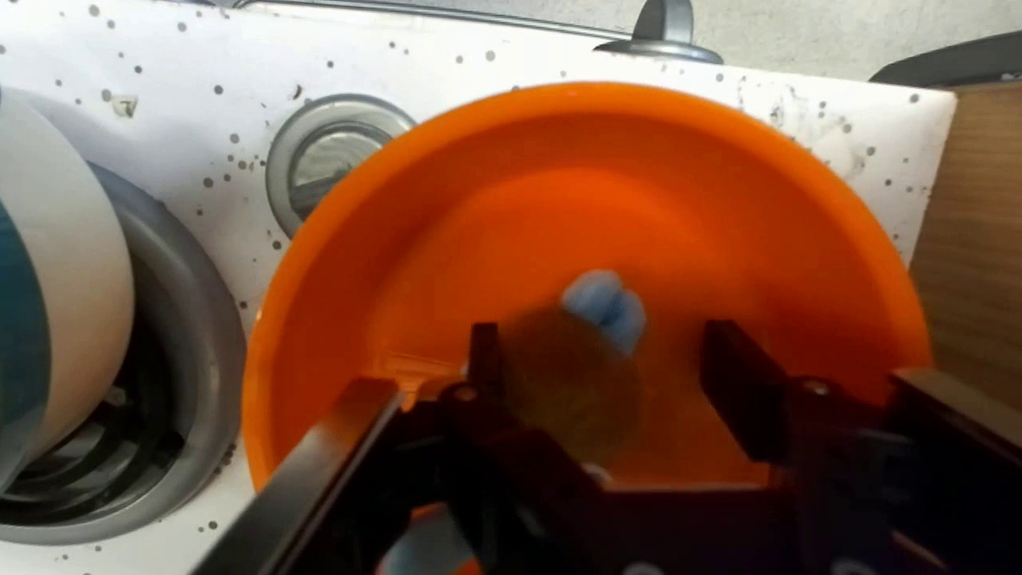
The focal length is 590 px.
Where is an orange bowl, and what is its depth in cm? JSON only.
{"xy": [569, 178], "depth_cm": 15.6}
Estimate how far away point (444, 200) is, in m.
0.156
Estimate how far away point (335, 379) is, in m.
0.159
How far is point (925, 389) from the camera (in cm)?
11.7
